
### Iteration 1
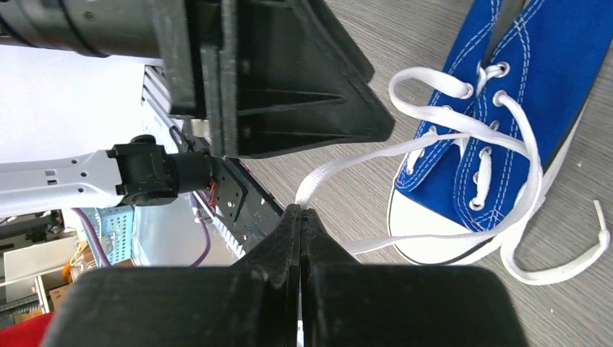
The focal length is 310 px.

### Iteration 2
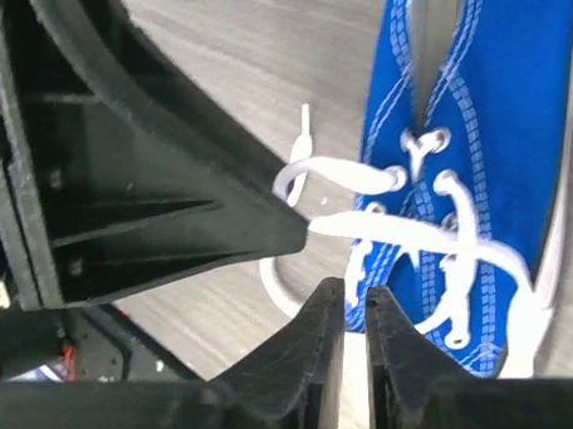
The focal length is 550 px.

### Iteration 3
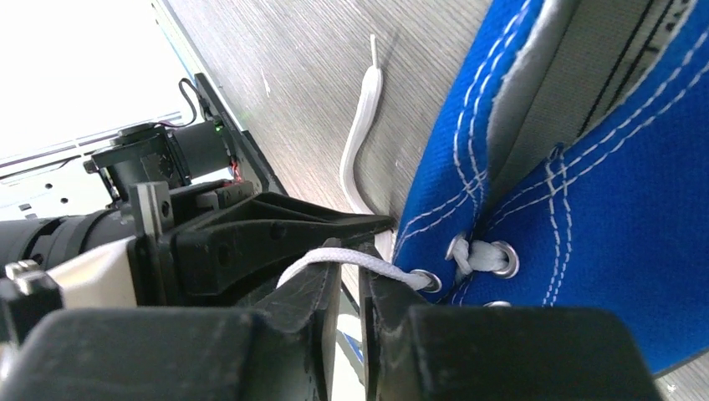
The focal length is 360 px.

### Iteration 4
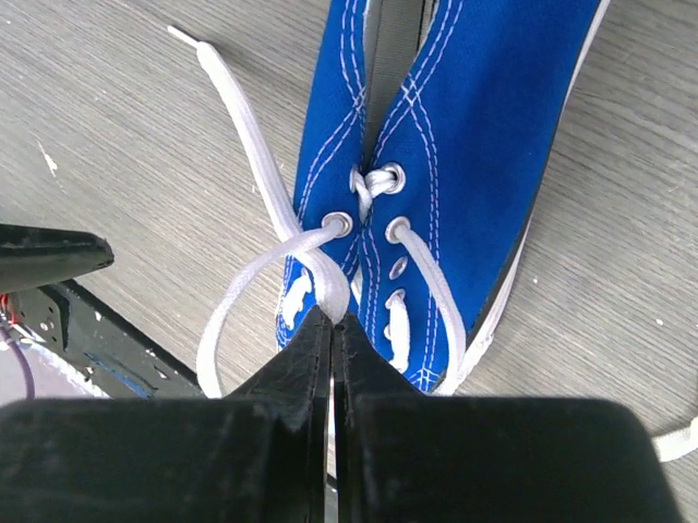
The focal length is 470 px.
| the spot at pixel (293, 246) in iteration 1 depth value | 3.6 inches. |
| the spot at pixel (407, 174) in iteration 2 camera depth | 7.9 inches. |
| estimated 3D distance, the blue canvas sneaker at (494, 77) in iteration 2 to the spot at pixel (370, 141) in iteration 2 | 2.0 inches. |
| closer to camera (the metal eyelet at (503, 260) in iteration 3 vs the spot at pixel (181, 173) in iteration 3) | The metal eyelet at (503, 260) in iteration 3. |
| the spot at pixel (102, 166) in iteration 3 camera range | 14.3 inches. |
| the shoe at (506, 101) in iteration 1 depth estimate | 6.8 inches. |
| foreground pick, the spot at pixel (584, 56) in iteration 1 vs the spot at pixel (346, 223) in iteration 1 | The spot at pixel (584, 56) in iteration 1. |
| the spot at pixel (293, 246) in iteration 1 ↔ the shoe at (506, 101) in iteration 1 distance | 6.0 inches. |
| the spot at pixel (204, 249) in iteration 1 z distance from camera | 22.3 inches. |
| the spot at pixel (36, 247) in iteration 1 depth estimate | 125.5 inches. |
